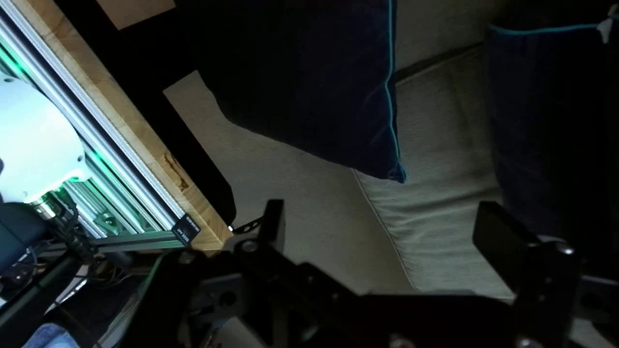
Query: How far does the point at column 360, row 240 lie from the point of view of this shot, in metres? Leave out the unit.
Result: 1.664
Query: Assess if the point at column 499, row 137 is at a larger distance from the camera than the point at column 237, row 273. Reply YES or NO.
Result: YES
Query: Give the range difference of the point at column 433, row 290 relative to the point at column 476, row 124. Measure in metres. Leave out the unit.
Result: 0.305
Query: Need depth of the point at column 403, row 188 from the camera. Measure in metres. Leave out the unit.
Result: 0.737
